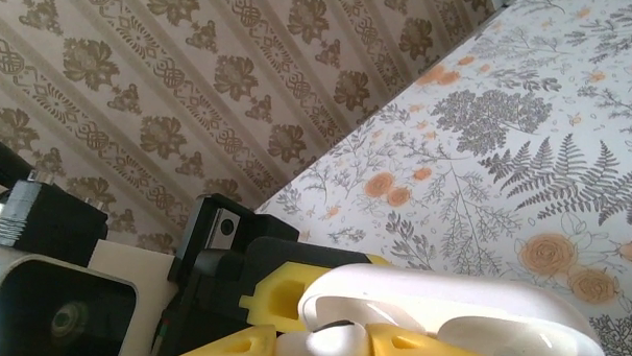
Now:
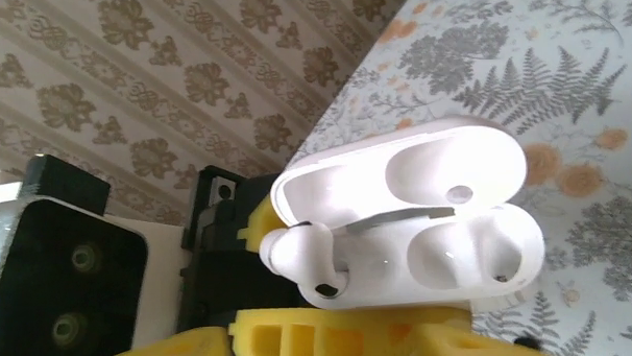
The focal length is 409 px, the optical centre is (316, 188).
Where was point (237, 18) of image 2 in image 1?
[284, 21]
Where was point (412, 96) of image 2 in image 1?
[438, 147]
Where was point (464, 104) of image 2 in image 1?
[489, 171]
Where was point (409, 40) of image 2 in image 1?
[448, 89]
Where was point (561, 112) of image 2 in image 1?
[588, 208]
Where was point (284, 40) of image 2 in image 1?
[324, 55]
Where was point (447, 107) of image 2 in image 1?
[471, 168]
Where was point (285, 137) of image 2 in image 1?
[298, 150]
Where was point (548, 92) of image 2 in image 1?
[579, 183]
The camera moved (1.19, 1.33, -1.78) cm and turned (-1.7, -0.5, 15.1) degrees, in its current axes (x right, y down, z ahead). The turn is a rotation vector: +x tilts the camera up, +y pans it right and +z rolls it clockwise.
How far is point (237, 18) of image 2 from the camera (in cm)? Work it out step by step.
Same point in image 1: (284, 21)
Lens distortion: small
With the camera's turn undone = (284, 21) rotated by (1.7, 0.5, -15.1) degrees = (243, 21)
Shift in x = 243 - 237 = 6 px, too small to triangulate
Depth by eye ≈ 61.7 cm
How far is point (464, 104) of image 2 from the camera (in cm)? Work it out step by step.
Same point in image 1: (489, 171)
Lens distortion: small
With the camera's turn undone = (489, 171) rotated by (1.7, 0.5, -15.1) degrees = (482, 114)
Shift in x = 482 - 464 = 18 px
Pixels from centre = 482 - 316 = 166 px
Depth = (focal length · move right - pixels from centre · move ahead) / shift = (409 · 1.19 - 166 · (-1.78)) / 18 = (486.71 - (-295.48)) / 18 = 782.19 / 18 = 43.5 cm
